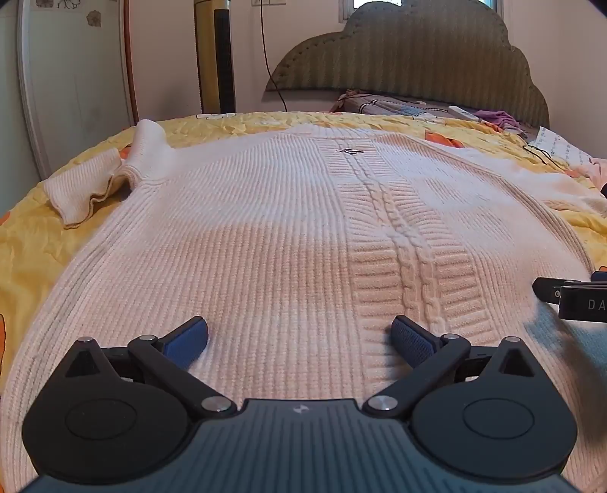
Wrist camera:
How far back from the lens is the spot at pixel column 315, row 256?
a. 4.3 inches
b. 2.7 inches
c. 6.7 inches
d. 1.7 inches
c

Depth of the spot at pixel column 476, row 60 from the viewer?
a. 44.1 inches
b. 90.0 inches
a

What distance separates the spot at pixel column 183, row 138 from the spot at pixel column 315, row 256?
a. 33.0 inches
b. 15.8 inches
b

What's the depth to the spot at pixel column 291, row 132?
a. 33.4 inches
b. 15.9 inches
b

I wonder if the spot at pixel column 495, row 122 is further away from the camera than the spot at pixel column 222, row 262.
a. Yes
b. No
a

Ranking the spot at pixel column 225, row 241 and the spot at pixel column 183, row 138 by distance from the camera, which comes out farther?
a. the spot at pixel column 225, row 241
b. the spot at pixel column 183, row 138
b

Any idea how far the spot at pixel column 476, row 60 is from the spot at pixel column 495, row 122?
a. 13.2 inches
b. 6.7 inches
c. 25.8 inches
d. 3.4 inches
c

